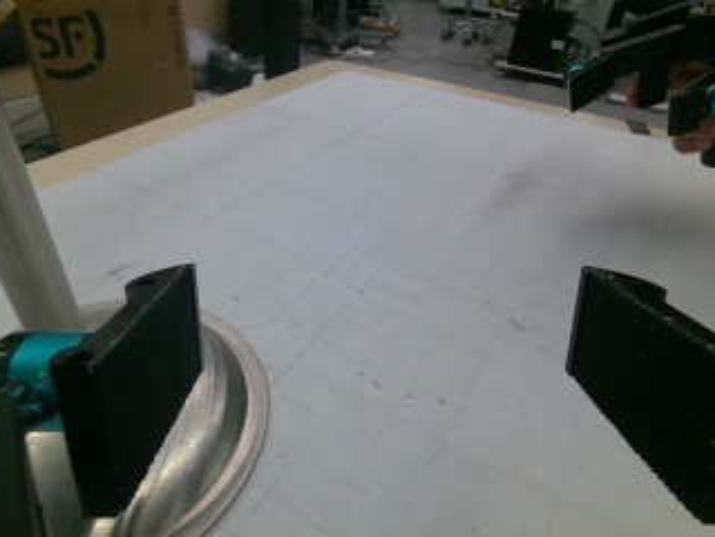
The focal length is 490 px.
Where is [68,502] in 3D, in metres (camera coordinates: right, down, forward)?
(-0.105, 0.085, 0.171)

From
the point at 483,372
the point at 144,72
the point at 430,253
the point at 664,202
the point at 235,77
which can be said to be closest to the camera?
the point at 483,372

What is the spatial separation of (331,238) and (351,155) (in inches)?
5.45

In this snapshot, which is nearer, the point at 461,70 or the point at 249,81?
the point at 249,81

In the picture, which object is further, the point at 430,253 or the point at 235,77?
the point at 235,77

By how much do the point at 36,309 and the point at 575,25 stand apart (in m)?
3.32

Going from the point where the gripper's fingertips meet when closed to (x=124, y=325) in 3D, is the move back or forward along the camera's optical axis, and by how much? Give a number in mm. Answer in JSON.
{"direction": "back", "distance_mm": 41}

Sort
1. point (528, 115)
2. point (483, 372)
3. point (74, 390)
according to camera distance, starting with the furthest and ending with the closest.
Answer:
point (528, 115) > point (483, 372) > point (74, 390)

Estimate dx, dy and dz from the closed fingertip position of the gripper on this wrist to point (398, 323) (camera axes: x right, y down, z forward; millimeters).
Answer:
(17, 22, 152)

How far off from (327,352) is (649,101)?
0.935 feet

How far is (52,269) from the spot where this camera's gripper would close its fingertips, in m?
0.11

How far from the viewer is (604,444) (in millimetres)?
215

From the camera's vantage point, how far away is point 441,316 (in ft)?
0.89

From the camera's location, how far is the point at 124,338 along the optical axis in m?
0.07

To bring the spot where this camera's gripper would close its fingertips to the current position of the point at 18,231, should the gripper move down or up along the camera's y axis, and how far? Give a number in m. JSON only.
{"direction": "up", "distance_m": 0.018}

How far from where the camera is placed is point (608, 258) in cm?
33.2

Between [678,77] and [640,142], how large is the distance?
193 mm

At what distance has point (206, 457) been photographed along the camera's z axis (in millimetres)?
188

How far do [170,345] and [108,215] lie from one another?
0.29m

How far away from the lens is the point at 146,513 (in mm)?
170

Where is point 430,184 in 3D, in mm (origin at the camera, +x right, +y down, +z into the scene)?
(60, -69, 403)

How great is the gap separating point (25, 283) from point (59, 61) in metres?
1.83

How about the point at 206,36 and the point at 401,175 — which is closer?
the point at 401,175

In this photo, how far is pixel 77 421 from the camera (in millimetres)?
64

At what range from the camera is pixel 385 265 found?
1.008 ft

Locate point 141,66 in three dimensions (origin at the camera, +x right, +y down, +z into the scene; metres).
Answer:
(-0.787, -0.739, 1.732)

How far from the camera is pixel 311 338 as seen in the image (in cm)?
25.1
